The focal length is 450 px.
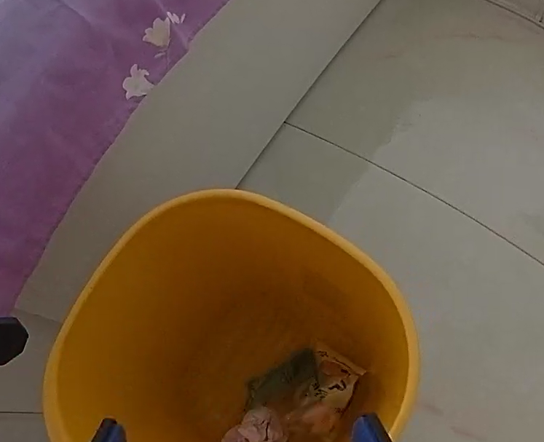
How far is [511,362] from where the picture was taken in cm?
53.8

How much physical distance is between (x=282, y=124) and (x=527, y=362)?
53.0 cm

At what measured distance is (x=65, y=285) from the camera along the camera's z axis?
0.455m

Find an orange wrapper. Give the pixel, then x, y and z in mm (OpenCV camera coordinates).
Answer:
(334, 388), at (60, 154, 395)

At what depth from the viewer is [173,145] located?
20.49 inches

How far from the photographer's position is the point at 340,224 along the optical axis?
662 mm

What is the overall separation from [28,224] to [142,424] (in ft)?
0.625

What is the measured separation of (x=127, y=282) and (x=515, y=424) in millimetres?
534

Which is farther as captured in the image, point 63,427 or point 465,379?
point 465,379

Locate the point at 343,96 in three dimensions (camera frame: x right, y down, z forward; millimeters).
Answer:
(123, -218, 752)

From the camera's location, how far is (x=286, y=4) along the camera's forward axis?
0.569 meters

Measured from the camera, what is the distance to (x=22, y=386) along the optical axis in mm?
456

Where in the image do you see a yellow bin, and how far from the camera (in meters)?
(222, 194), 0.277 meters

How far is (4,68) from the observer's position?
26.1cm

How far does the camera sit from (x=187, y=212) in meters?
0.291

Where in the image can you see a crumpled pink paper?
(255, 439)

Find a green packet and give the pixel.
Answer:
(281, 374)

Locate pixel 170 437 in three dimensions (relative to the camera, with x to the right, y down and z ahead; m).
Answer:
(-0.091, 0.193, 0.362)

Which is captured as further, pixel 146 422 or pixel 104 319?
pixel 146 422

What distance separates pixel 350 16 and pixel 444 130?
26.6 centimetres

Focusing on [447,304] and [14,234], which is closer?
[14,234]
